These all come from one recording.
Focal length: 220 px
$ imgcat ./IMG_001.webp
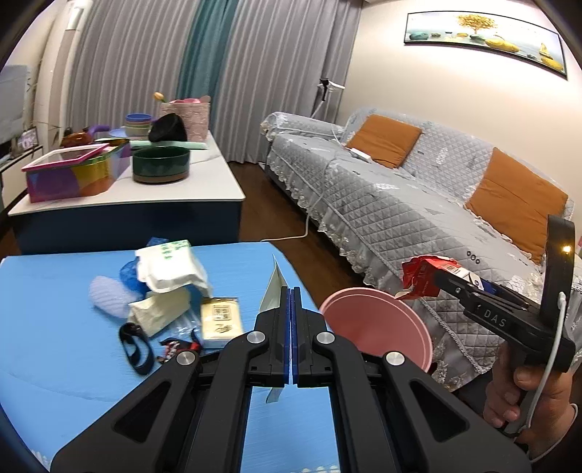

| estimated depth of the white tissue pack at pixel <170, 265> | 25.4 centimetres |
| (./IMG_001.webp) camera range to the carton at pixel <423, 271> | 22.1 centimetres |
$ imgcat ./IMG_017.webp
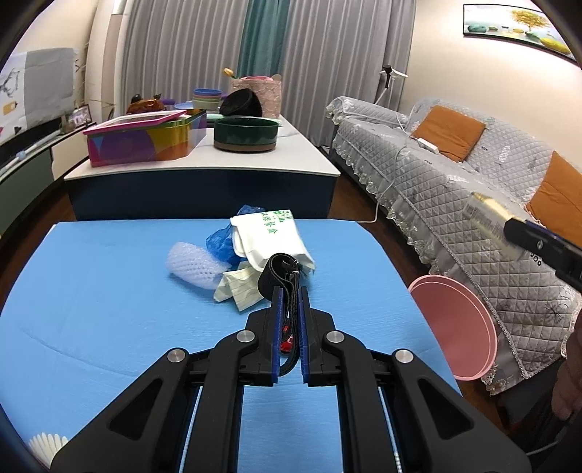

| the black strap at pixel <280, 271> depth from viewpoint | 13.5 centimetres |
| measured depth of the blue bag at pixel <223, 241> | 27.5 centimetres |
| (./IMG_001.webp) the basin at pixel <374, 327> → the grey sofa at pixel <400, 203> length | 41.8 centimetres |
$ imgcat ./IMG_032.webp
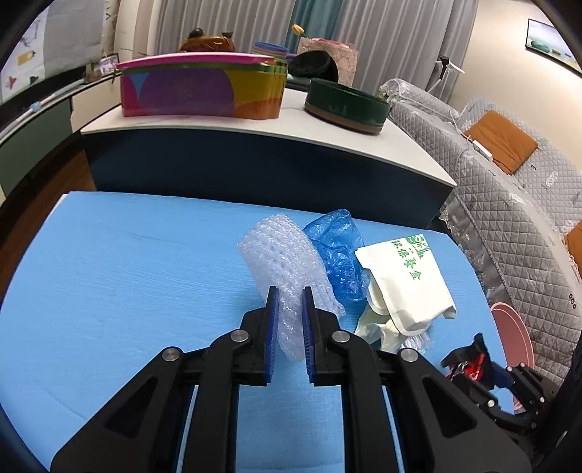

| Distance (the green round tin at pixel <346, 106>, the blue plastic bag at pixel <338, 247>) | 21.8 centimetres |
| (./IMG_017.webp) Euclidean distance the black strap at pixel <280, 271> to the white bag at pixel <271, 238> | 12.6 centimetres |
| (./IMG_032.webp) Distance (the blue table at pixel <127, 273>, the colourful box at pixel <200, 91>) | 22.7 centimetres |
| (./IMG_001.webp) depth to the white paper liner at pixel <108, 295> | 22.1 centimetres |
